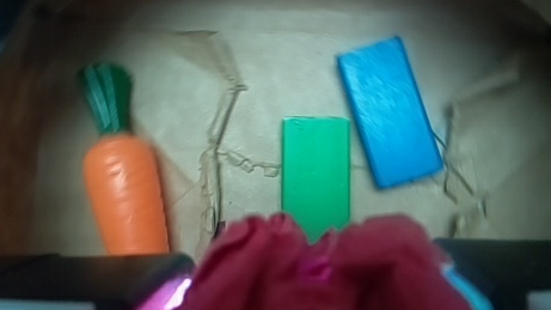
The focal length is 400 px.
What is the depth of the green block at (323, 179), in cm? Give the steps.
Physical size ≈ 2.9 cm
Edges: (281, 179), (349, 179)
Apparent size = 349 − 281 = 68 px
Depth = focal length × physical size / apparent size = 400 × 2.9 / 68 = 17.1 cm
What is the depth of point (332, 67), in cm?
18.5
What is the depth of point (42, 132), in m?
0.180
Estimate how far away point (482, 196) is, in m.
0.176
